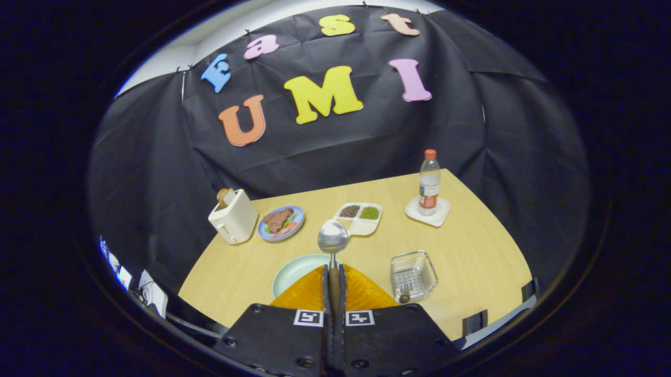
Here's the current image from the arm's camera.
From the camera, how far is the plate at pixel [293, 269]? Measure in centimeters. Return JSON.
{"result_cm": 39.6}
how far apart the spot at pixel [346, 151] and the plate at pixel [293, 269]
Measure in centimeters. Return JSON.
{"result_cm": 69.9}
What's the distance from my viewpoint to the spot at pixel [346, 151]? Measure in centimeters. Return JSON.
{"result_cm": 87.3}
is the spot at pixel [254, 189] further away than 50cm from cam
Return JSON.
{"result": true}
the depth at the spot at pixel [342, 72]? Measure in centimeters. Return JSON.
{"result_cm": 65.6}
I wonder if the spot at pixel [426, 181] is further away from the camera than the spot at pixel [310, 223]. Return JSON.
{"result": false}
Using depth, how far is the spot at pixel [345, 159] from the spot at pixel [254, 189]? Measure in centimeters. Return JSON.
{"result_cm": 60.7}
